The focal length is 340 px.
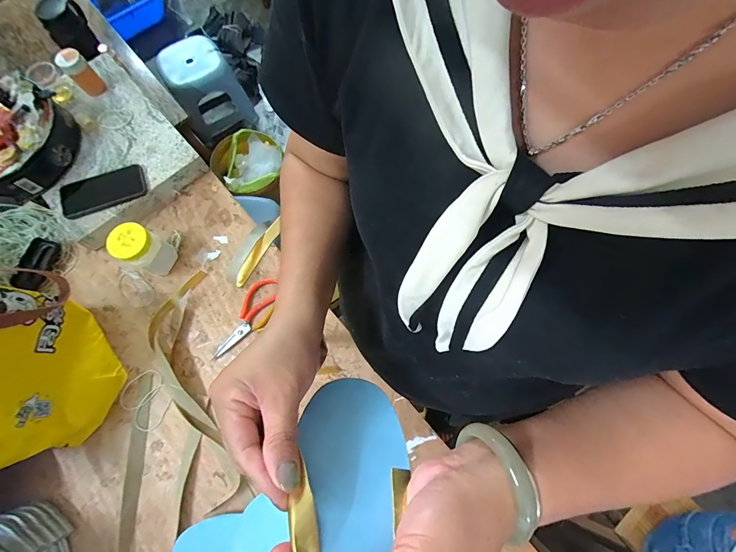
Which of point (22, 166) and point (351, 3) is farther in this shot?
point (22, 166)

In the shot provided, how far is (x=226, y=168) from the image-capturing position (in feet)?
4.303

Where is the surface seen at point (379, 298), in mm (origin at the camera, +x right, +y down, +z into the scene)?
(10, 19, 289)

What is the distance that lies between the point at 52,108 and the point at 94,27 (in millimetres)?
677

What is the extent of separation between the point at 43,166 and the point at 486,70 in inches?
35.52

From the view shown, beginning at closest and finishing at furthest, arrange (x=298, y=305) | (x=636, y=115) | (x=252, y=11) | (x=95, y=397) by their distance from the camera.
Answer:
(x=636, y=115) → (x=298, y=305) → (x=95, y=397) → (x=252, y=11)

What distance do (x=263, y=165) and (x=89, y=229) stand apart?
69.3 centimetres

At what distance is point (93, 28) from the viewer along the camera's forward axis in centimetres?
111.4

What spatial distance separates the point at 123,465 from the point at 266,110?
1542 mm

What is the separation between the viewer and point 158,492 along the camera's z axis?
0.600 m

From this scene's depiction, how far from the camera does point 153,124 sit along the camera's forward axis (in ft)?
2.504

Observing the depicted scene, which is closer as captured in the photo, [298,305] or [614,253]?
[614,253]

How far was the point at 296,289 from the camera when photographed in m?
0.295

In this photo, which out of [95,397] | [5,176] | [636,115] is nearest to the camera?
[636,115]

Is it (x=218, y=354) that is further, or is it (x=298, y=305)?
(x=218, y=354)

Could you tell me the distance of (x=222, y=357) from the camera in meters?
0.661

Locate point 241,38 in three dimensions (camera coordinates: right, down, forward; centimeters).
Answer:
(-61.3, -115.2, 166.4)

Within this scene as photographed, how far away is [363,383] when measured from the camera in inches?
11.96

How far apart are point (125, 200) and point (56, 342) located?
29.7 cm

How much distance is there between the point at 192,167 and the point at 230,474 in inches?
24.48

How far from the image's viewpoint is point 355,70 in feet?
0.633

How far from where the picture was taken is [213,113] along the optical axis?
5.822 ft

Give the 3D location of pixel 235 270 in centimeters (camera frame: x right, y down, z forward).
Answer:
(-27.0, -1.0, 70.0)
